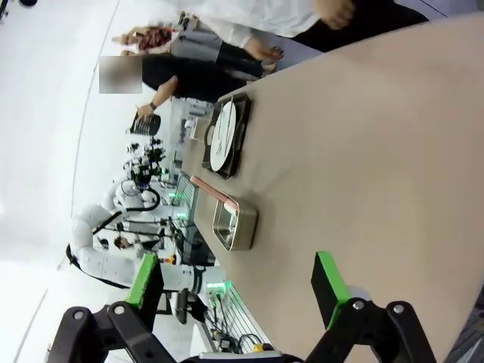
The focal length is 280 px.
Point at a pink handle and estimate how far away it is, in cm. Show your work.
Location: (219, 196)
Edge pixels: (190, 177), (237, 207)
Apparent size = sqrt((237 - 190)^2 + (207 - 177)^2) = 56 px
True size ≈ 13.5 cm
Depth = focal length * true size / apparent size = 280 * 13.5 / 56 = 67.5 cm
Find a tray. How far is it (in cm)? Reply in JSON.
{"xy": [243, 103], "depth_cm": 84.9}
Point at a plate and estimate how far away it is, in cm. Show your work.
Location: (224, 130)
Edge pixels: (216, 170), (229, 101)
Apparent size = sqrt((229 - 216)^2 + (170 - 101)^2) = 70 px
True size ≈ 25.6 cm
Depth = focal length * true size / apparent size = 280 * 25.6 / 70 = 102.4 cm
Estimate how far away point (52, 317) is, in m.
2.574
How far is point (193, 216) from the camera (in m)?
2.181
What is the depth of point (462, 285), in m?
0.200
